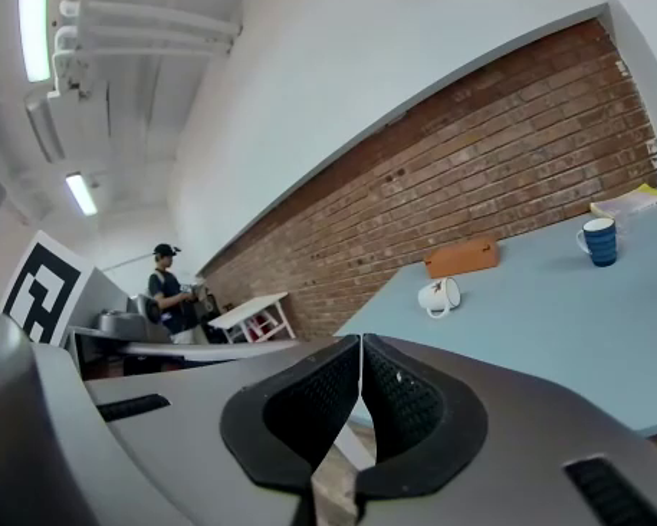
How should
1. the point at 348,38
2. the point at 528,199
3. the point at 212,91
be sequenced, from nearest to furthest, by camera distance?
the point at 528,199 → the point at 348,38 → the point at 212,91

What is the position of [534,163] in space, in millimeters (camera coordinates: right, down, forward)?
(727, -339, 514)

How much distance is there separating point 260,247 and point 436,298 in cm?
176.7

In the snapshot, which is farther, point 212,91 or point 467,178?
point 212,91

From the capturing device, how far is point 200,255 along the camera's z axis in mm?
3187

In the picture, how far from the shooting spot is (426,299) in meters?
0.52

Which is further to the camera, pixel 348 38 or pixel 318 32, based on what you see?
pixel 318 32

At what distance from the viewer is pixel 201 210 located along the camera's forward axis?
2.51 meters

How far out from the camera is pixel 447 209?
2.652 ft

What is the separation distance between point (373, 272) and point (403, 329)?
0.70 meters

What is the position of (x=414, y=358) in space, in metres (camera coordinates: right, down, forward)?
(0.034, 0.040, 0.082)

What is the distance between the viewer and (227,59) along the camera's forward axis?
1258mm

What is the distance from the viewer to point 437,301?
490mm

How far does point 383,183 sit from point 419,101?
40.7cm

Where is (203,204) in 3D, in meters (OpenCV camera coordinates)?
(-1.516, -0.654, 2.417)

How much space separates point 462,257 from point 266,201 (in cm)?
126.9

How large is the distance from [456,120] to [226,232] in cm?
216.1

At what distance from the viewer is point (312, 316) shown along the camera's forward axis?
1.83 metres

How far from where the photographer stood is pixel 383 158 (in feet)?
3.00

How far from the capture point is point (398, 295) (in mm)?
755

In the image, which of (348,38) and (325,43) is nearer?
(348,38)

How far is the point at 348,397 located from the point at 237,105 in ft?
6.15

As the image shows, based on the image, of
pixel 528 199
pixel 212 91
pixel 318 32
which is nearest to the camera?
pixel 528 199
